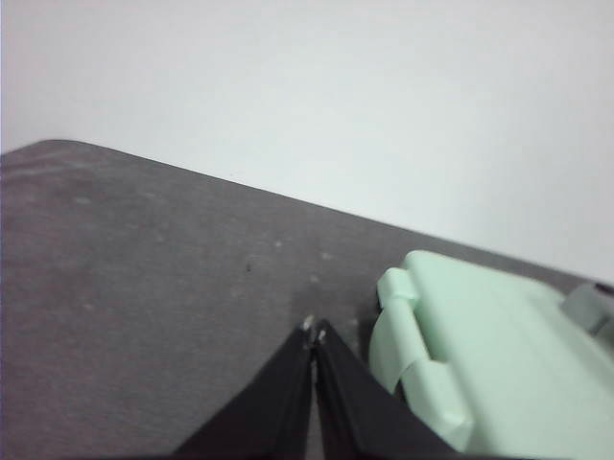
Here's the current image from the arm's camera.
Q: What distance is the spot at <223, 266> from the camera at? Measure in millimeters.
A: 467 mm
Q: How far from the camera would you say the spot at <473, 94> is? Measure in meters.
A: 0.679 m
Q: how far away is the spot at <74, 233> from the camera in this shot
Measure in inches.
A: 17.6 in
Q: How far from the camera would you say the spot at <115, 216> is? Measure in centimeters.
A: 50.5 cm
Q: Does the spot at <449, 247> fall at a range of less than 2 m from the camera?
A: yep
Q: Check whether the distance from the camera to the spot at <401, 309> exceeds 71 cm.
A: nope
